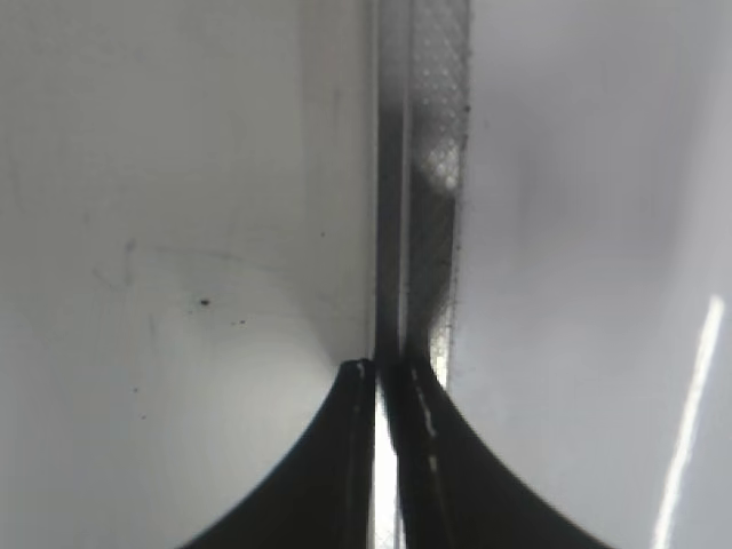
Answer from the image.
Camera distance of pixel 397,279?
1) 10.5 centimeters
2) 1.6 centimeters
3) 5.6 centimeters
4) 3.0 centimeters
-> 1
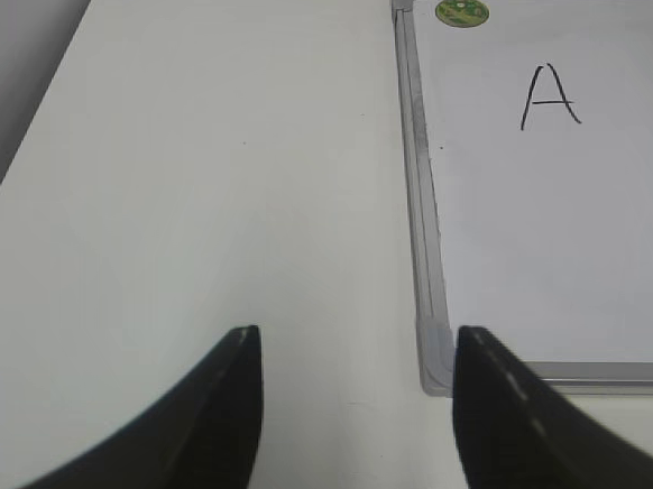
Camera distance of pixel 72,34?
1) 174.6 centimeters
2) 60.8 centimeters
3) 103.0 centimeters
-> 2
